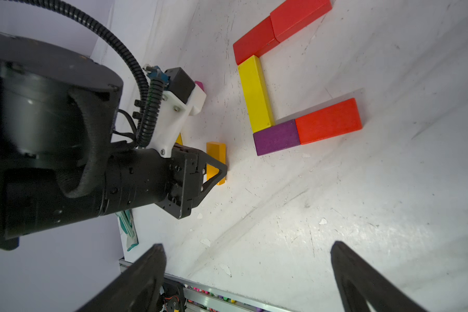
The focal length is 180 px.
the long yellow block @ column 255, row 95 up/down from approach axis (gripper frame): Up by 2 inches
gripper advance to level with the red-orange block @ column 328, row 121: 5 inches
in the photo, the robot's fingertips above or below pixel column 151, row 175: Below
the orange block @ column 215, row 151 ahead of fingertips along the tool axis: 7 inches
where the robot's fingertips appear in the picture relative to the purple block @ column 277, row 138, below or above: Below
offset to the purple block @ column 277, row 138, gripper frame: Right by 1 inch, up by 0 inches and forward by 5 inches
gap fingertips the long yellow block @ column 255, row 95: 7 inches
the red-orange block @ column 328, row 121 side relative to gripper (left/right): Right
